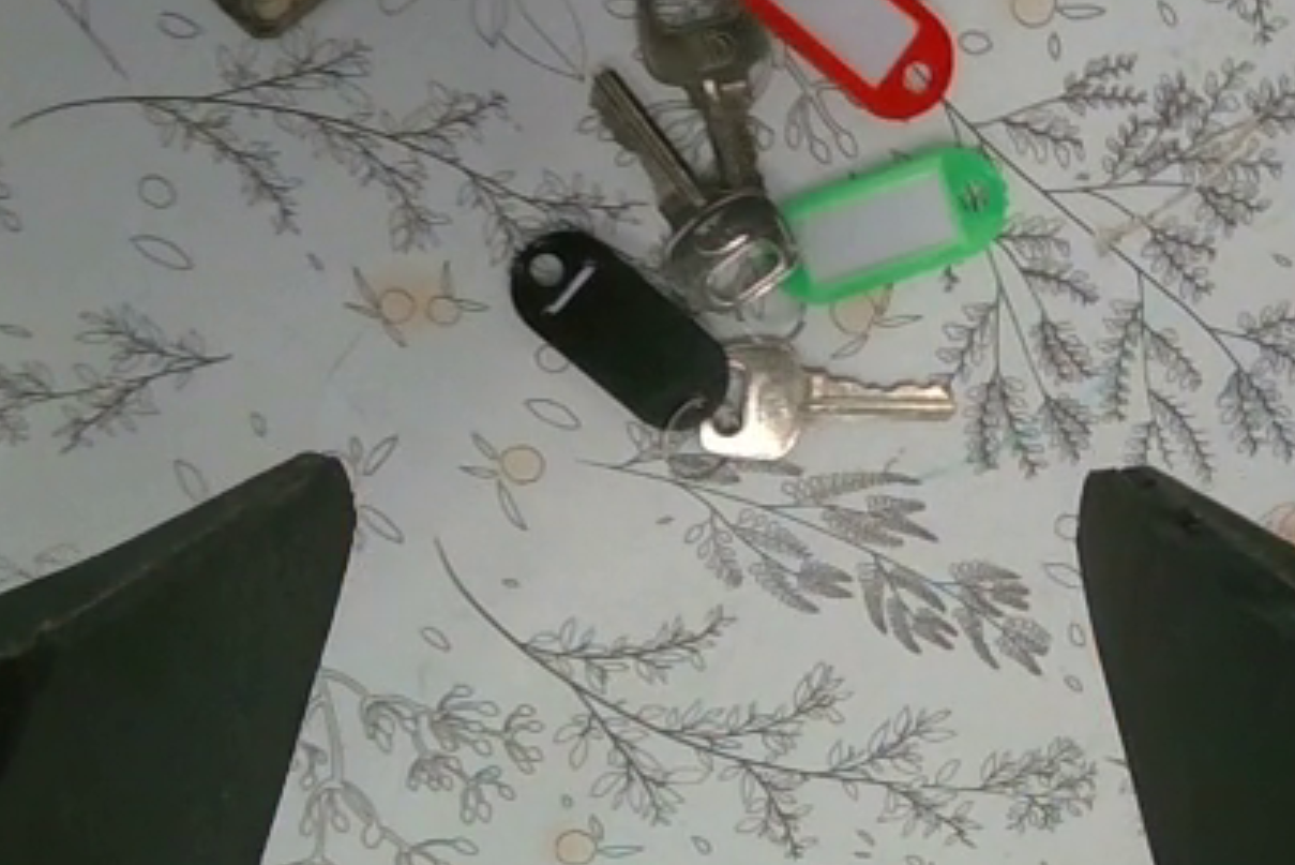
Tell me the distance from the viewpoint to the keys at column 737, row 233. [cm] 24.3 cm
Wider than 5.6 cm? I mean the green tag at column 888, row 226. no
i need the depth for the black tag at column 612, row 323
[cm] 24.2 cm
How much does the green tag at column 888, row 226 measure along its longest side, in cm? 4.2 cm
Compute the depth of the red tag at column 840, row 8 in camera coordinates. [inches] 9.2 in
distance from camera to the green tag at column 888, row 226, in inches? 9.7 in
